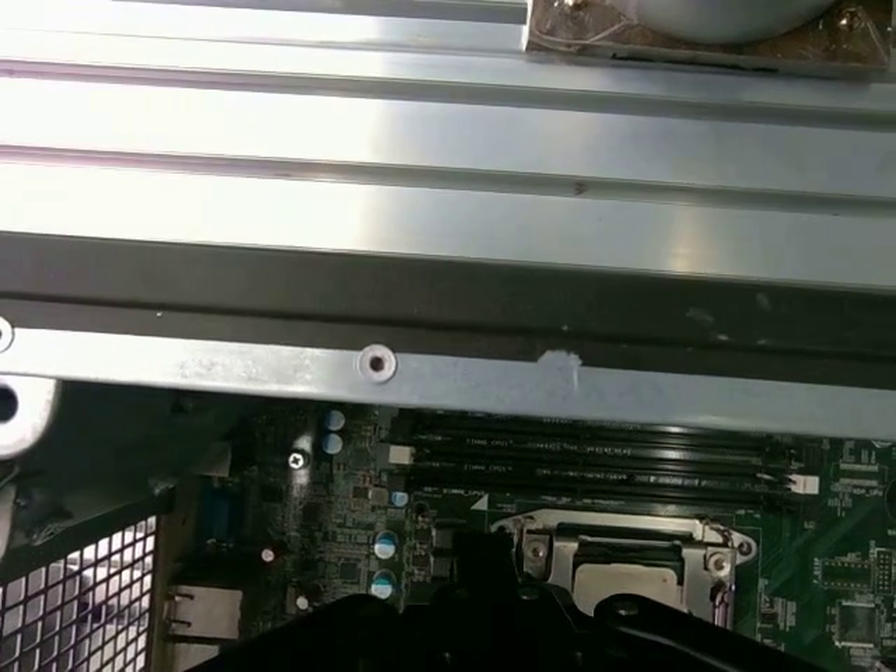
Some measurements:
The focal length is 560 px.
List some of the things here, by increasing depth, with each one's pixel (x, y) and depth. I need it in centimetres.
- black metal mesh: [88, 609], 14.7 cm
- green computer motherboard: [357, 499], 21.6 cm

